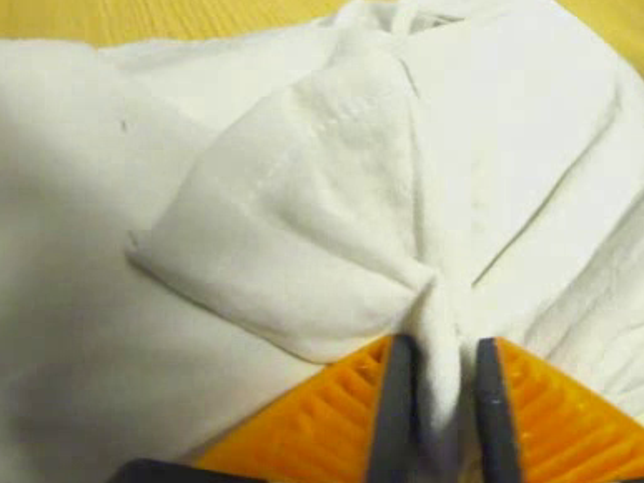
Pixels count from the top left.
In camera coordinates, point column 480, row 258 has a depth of 139mm.
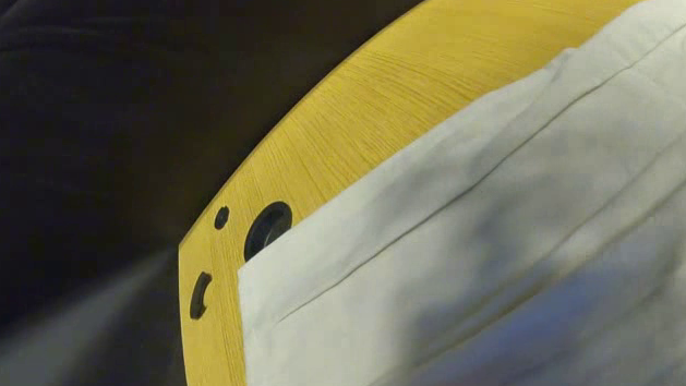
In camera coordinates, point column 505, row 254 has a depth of 119mm.
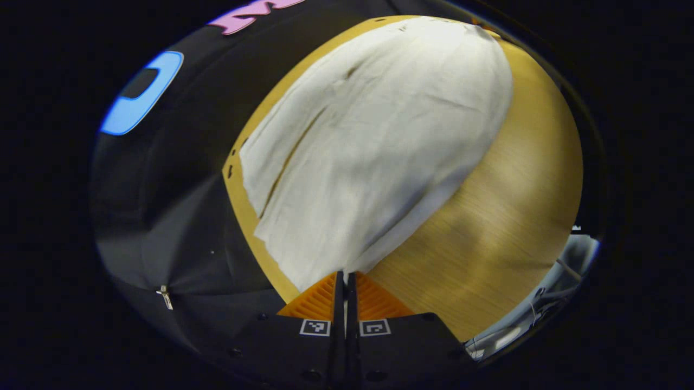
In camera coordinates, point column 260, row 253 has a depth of 263mm.
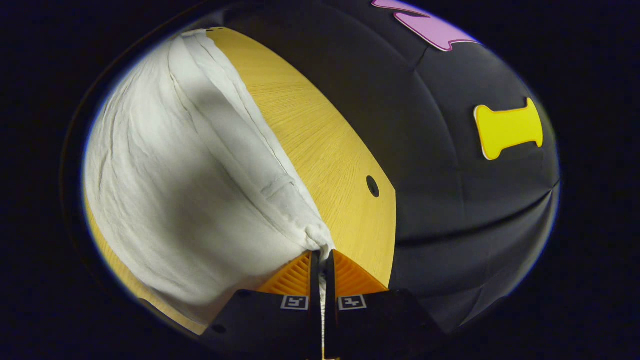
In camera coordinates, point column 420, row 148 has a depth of 342mm.
